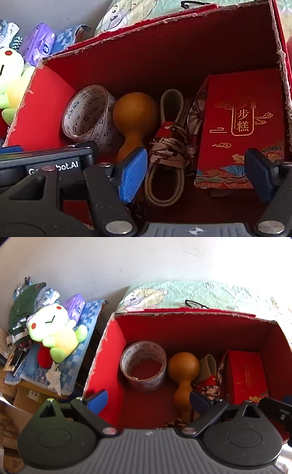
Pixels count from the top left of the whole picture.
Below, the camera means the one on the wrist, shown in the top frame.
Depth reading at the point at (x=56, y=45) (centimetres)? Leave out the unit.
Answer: 67.9
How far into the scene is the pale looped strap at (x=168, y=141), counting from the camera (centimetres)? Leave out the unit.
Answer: 26.3
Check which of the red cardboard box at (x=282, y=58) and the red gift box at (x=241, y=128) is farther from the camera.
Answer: red gift box
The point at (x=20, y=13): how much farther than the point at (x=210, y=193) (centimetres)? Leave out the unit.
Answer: 52.5
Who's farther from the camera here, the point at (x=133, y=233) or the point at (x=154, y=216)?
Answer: point at (x=154, y=216)
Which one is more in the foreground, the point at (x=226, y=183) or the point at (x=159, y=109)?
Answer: point at (x=226, y=183)
